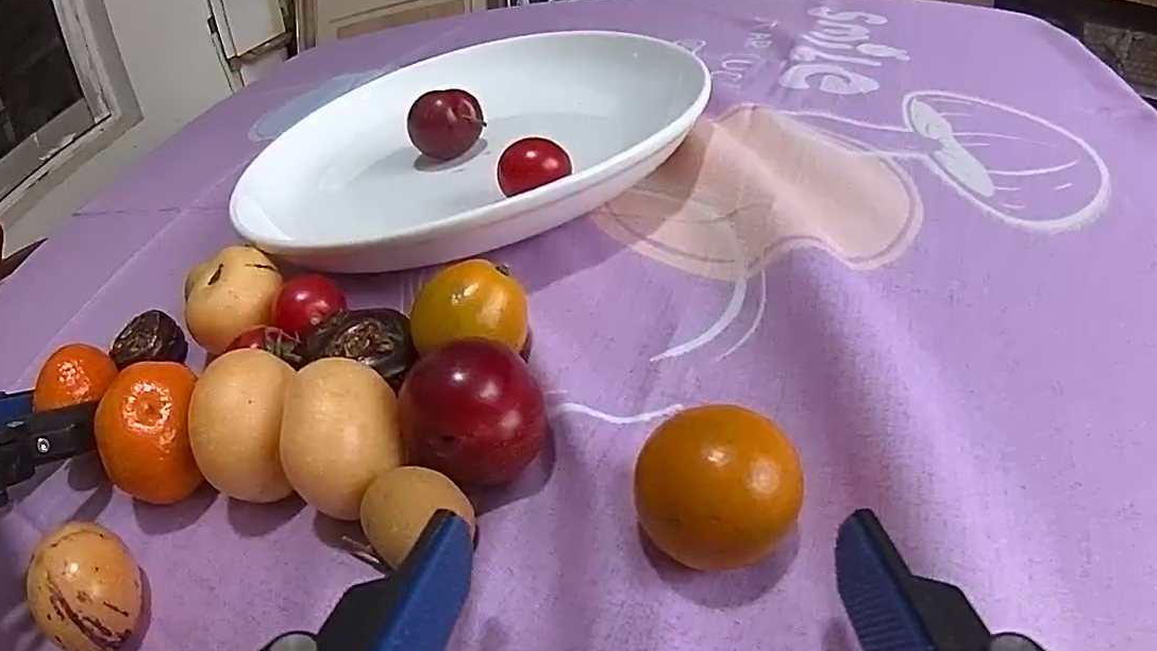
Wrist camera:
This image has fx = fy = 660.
Q1. Suppose the smooth orange fruit at (720,488) stays put and the red tomato at (306,301) is blown away from it. Would the red tomato at (306,301) drift to the right in the photo?
A1. no

Q2. Someone told to hand over the right one of the red tomato at (306,301) and the smooth orange fruit at (720,488), as seen in this photo, gives the red tomato at (306,301). Was that wrong?
A2. yes

Q3. A rope from the camera is just long enough to reach the red tomato at (306,301). Would it reach the smooth orange fruit at (720,488) too?
A3. yes

Q4. Comparing closeness to the camera, which of these claims is a mistake: the smooth orange fruit at (720,488) is nearer or the red tomato at (306,301) is nearer?
A4. the red tomato is nearer

Q5. If the image were displayed upside down on a monitor, which of the red tomato at (306,301) or the smooth orange fruit at (720,488) would a viewer see further up the screen?
A5. the smooth orange fruit

